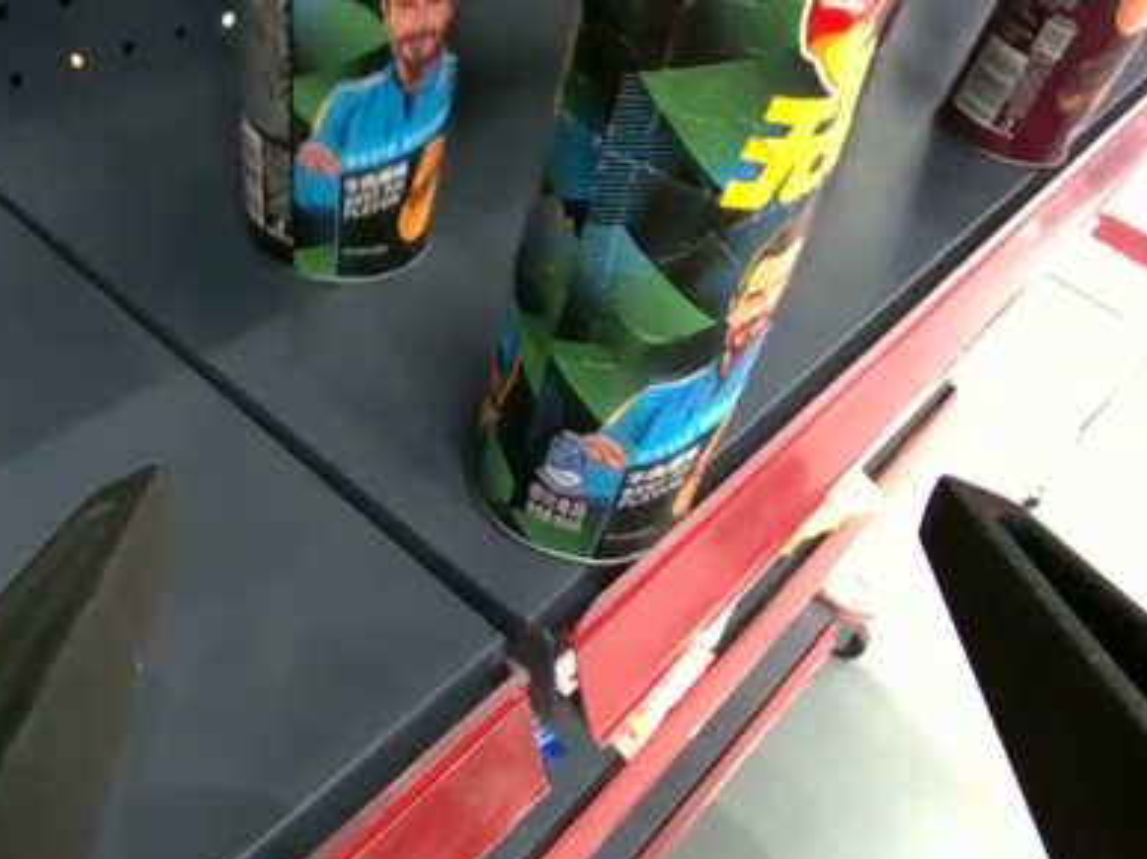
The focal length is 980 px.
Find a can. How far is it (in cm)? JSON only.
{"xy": [348, 60], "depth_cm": 28.8}
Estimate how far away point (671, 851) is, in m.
1.210
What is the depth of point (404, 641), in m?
0.251
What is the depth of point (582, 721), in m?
0.282
